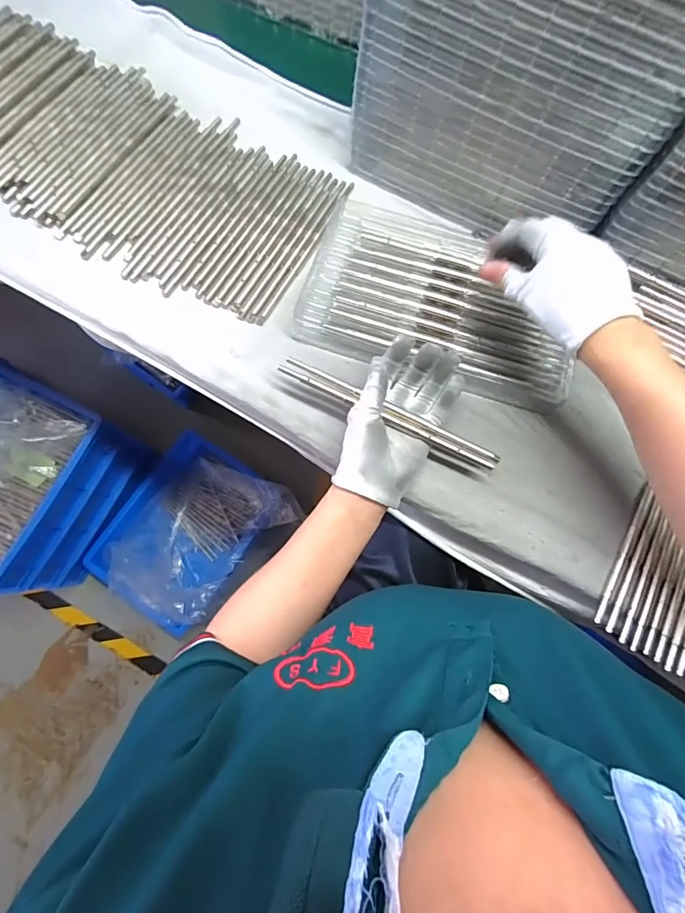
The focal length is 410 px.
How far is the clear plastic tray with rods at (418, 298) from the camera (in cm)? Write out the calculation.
Endpoints: (300, 290), (571, 372)
True size ≈ 29.9 cm
Size in pixels = √((571 - 300)² + (372 - 290)²) = 283 px
Distance = focal length × true size / size in pixels = 410 × 29.9 / 283 = 43.3 cm
